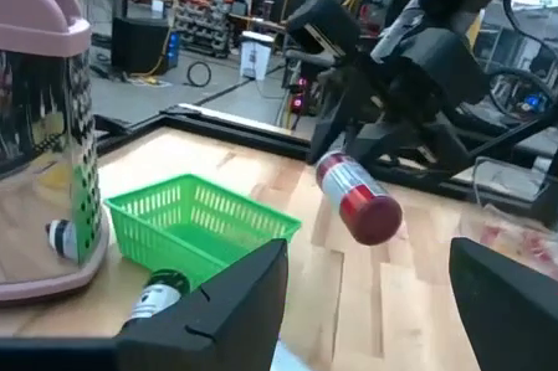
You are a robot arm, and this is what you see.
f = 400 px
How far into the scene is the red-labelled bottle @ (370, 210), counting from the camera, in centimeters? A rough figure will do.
25
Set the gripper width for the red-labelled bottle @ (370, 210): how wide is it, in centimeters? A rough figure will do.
3
